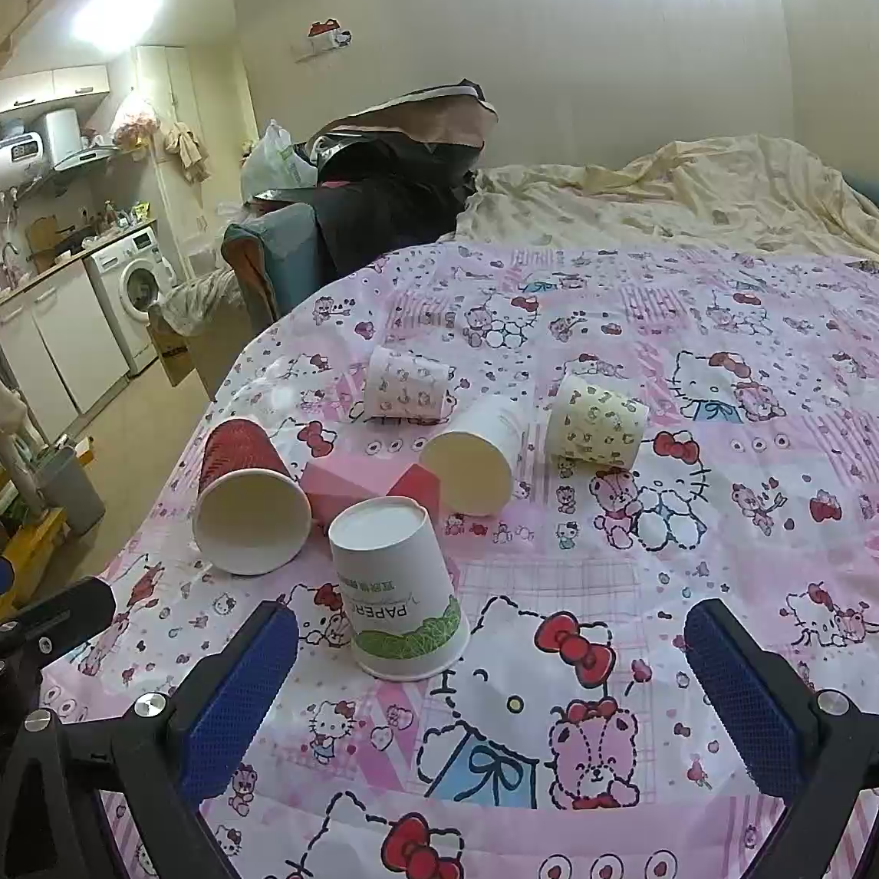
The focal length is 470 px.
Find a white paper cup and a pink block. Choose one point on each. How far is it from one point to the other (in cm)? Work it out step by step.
White paper cup: pixel (399, 586), depth ≈ 22.2 cm
Pink block: pixel (357, 486), depth ≈ 30.3 cm
Gap in the image plane ≈ 6.3 cm
Depth gap = 30.3 - 22.2 = 8.1 cm
Straight-line distance = √(gap in the image plane² + depth gap²) = √(6.3² + 8.1²) = 10.3 cm
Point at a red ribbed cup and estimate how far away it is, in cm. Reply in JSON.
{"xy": [245, 494], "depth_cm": 29.1}
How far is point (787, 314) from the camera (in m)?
0.559
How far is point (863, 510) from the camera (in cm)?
28.9
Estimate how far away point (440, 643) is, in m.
0.241
